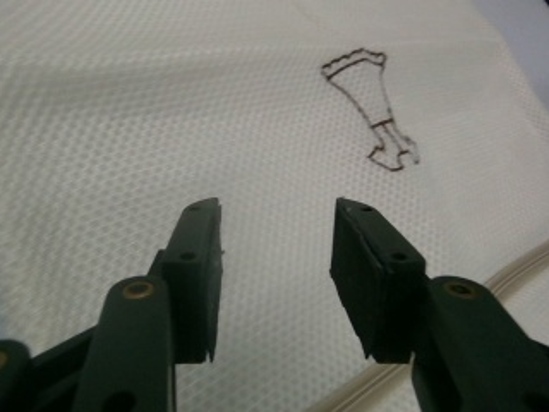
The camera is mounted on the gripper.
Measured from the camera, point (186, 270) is 0.072 meters away.
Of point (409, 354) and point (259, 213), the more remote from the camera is point (259, 213).
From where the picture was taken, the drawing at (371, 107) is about 0.228 meters away.
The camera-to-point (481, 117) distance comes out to 0.284 meters.
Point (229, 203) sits 0.160 meters from the camera.
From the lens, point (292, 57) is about 0.212 meters away.
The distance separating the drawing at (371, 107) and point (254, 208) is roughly 0.110 meters.
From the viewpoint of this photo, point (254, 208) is 0.165 meters away.
